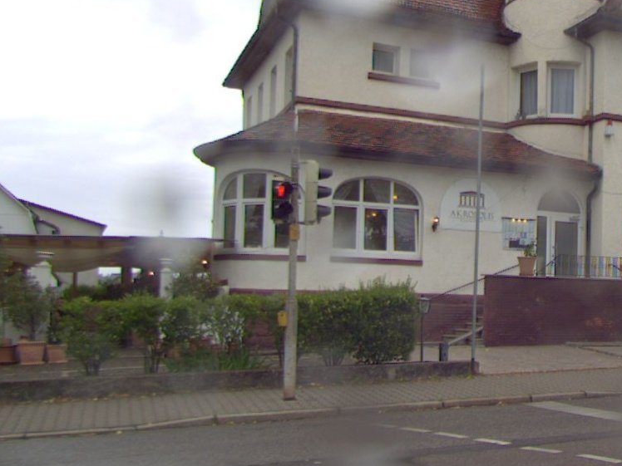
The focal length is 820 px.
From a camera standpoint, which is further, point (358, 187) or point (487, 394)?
point (358, 187)

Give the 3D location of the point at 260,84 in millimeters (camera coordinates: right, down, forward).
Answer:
(-1385, -4293, 25686)

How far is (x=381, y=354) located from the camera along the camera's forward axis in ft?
45.7

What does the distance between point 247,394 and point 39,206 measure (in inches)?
1485

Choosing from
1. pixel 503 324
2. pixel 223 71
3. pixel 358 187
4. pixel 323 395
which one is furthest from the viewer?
pixel 223 71

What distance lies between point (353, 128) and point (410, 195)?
2098 millimetres

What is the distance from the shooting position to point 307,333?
13.5m

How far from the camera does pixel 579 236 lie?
20.7 m

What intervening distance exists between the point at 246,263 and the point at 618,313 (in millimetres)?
8703

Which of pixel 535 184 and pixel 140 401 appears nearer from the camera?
pixel 140 401

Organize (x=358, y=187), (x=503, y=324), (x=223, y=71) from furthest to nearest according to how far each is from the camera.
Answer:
(x=223, y=71), (x=358, y=187), (x=503, y=324)

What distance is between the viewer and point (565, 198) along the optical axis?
20758 mm

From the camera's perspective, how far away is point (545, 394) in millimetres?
11480

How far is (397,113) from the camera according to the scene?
70.6 ft

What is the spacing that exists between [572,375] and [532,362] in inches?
58.3

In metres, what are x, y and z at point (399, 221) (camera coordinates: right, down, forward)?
(2.16, -0.28, 20.06)

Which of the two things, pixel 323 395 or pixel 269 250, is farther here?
pixel 269 250

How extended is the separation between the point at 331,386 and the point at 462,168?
9.14m

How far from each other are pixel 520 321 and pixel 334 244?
15.1 ft

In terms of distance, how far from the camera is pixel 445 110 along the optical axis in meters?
21.9

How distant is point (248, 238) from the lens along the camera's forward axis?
19296mm

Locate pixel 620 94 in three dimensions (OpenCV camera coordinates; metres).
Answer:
(8.05, -3.55, 20.50)

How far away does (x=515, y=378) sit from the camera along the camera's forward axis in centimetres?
1255
